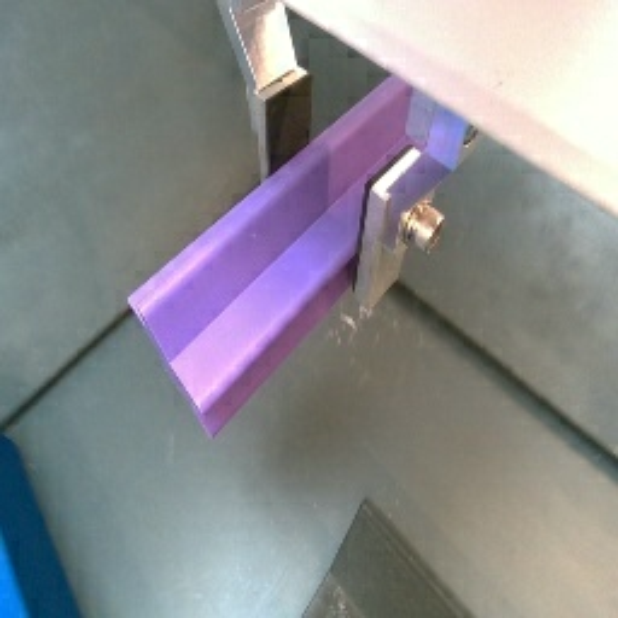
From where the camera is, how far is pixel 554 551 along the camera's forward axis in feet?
0.686

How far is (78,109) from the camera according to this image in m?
0.268

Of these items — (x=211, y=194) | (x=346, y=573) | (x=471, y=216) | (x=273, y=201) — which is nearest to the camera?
(x=273, y=201)

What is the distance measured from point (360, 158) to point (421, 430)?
14.4cm

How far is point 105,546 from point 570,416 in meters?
0.289

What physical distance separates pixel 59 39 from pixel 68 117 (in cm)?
3.9

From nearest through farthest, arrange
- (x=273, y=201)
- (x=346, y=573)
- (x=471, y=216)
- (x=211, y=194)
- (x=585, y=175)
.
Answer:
1. (x=585, y=175)
2. (x=273, y=201)
3. (x=346, y=573)
4. (x=471, y=216)
5. (x=211, y=194)

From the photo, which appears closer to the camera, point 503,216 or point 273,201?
point 273,201

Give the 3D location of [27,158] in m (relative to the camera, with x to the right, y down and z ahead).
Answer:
(-0.186, -0.078, 0.254)

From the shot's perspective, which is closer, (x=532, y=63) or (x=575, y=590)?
(x=532, y=63)

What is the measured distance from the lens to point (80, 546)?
0.223 metres

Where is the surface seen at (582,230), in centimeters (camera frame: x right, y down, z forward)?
(17.0, -3.7, 22.6)

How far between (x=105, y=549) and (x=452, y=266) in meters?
0.261

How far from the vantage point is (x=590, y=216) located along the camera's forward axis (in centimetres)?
22.4

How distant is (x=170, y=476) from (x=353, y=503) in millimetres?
116

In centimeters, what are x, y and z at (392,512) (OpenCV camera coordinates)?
(5.4, 8.9, 22.3)

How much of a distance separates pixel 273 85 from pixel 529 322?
0.200 meters

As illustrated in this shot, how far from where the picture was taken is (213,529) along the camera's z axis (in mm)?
224

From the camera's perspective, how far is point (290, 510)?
0.744 ft

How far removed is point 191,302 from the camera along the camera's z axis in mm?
118

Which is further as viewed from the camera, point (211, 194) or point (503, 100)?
point (211, 194)

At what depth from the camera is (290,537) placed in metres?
0.220

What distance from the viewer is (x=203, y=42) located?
1.018 ft
